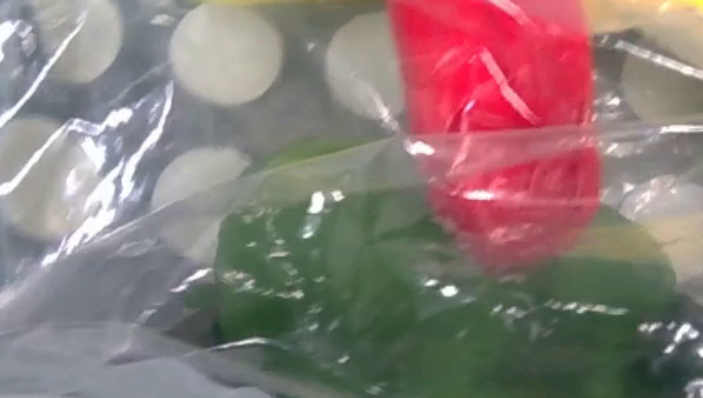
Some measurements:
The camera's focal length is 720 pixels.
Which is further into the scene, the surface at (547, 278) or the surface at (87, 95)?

The surface at (87, 95), by depth.

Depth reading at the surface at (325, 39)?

About 18.6 centimeters from the camera.

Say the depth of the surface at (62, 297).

Depth: 21.6 centimeters.

